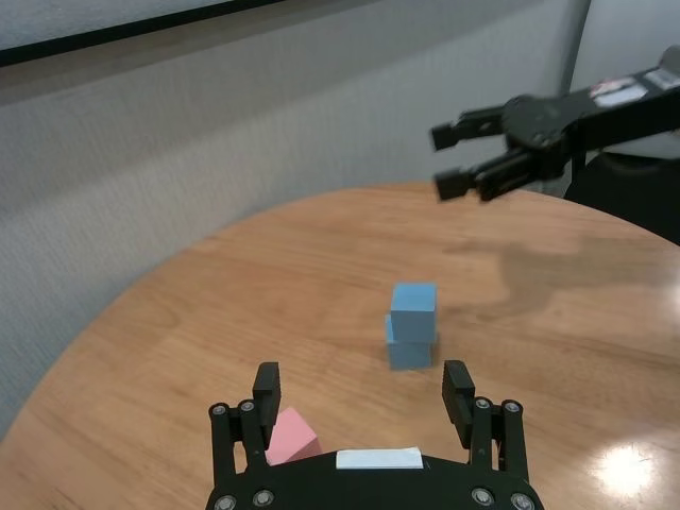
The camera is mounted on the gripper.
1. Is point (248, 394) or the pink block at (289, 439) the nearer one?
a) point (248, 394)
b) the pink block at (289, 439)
b
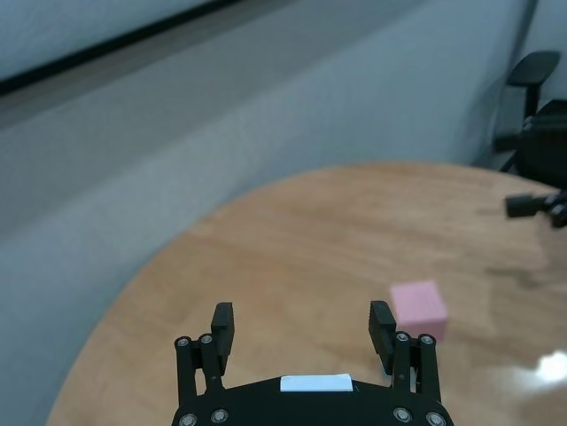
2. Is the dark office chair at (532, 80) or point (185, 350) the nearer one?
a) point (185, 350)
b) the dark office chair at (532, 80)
a
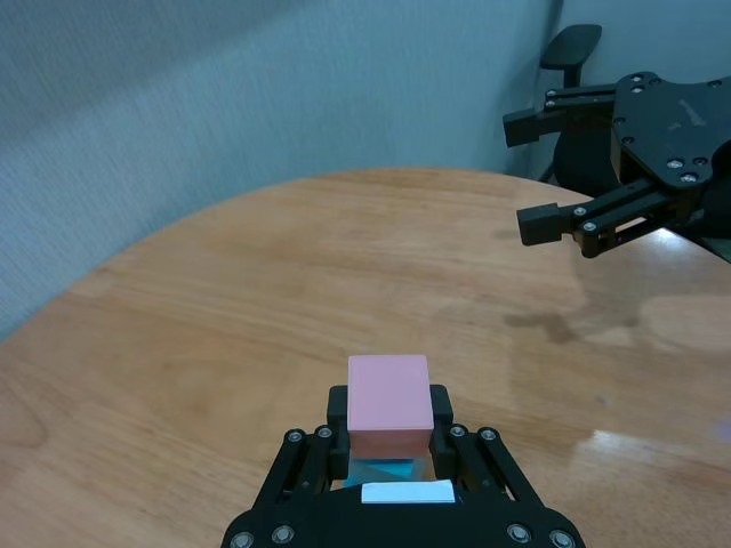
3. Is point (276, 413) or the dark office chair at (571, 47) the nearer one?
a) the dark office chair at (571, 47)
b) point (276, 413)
b
